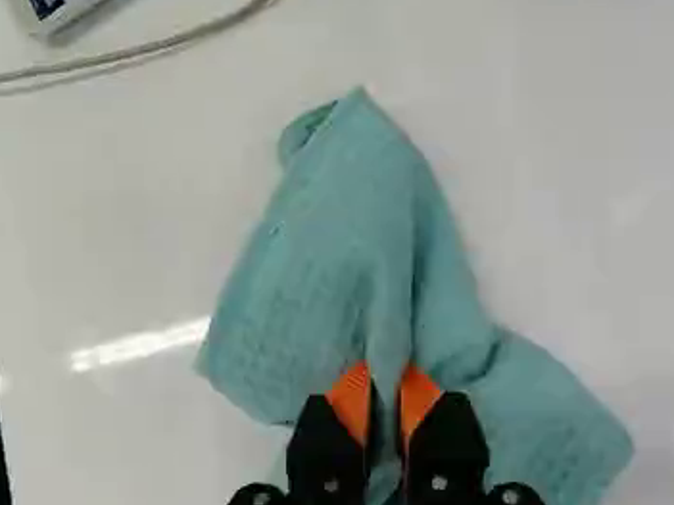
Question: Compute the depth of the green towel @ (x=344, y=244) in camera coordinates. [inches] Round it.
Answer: Roughly 8 in.

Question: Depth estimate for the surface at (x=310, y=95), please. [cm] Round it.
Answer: I'd estimate 25 cm.

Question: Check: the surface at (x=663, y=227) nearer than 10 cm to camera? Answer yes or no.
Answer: no

